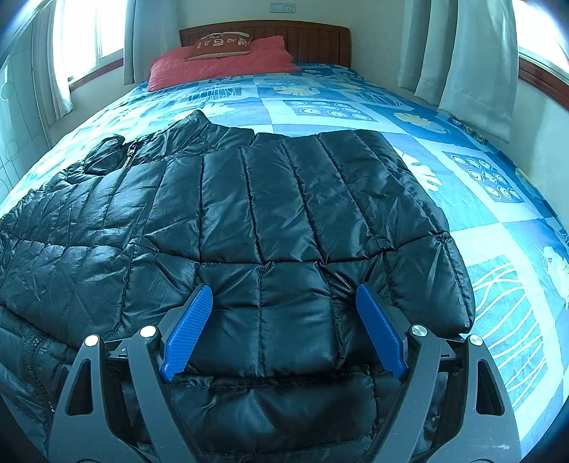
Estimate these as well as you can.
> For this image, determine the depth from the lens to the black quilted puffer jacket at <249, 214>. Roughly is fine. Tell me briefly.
Estimated at 14 centimeters.
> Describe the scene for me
A dark quilted puffer jacket is folded on a bed with a blue and white patterned cover. Red bedding pillows and a patterned cushion sit by the wooden headboard, with light grey curtains at the windows on both sides. The gripper's two fingers are in the foreground.
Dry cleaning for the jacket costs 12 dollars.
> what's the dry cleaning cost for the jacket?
Dry cleaning the jacket costs 12 dollars.
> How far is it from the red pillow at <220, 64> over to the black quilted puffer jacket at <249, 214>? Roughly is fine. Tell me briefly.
Estimated: 110 centimeters.
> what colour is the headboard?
The headboard is brown.
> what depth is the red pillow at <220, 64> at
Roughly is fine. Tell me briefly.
Roughly 83 centimeters from the viewpoint.
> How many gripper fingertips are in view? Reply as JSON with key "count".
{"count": 2}
